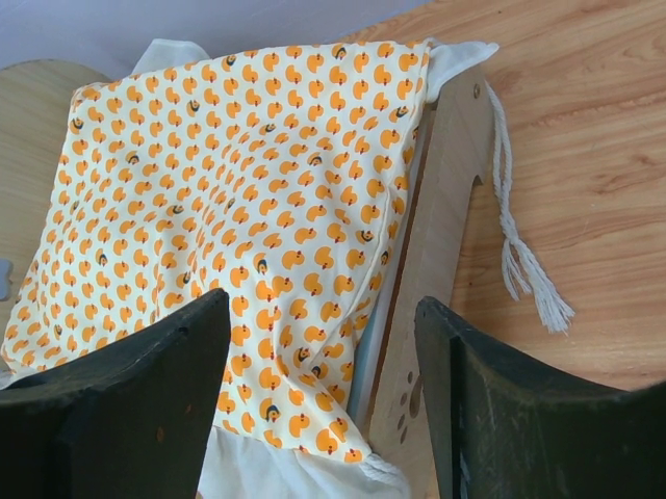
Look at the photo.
I'd like the distance from the camera to point (6, 271).
[1] 1115 millimeters
[2] 112 millimeters
[3] 518 millimeters
[4] 241 millimeters
Answer:
[3] 518 millimeters
Tell me whether point (511, 441) is closer to the camera than point (182, 404).
[1] Yes
[2] No
Answer:
[1] Yes
What's the distance to point (649, 40) from the camera position?
[1] 204 millimeters
[2] 418 millimeters
[3] 859 millimeters
Answer:
[2] 418 millimeters
Using depth, how far is point (511, 441) from point (649, 40)?
[1] 505 millimeters
[2] 2364 millimeters
[3] 1093 millimeters
[4] 234 millimeters
Answer:
[1] 505 millimeters
I'd like the distance from the camera to point (96, 97).
[1] 458 millimeters
[2] 799 millimeters
Answer:
[1] 458 millimeters
